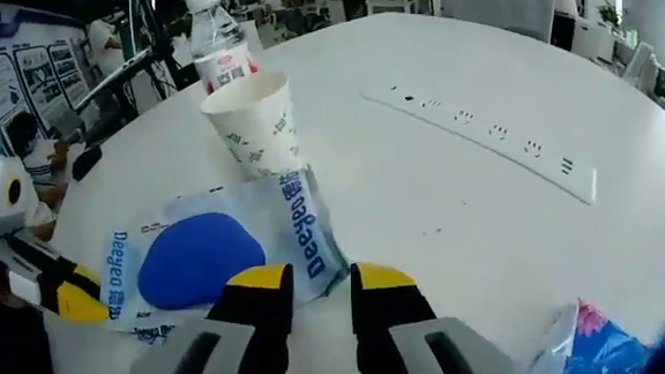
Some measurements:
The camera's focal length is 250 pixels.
1. How far into the scene is the paper cup seen at (251, 111), counting from the camera? A rough figure will do.
around 0.17 m
2. Hey, how wide's the paper cup seen at (251, 111)? A rough figure will do.
around 0.06 m
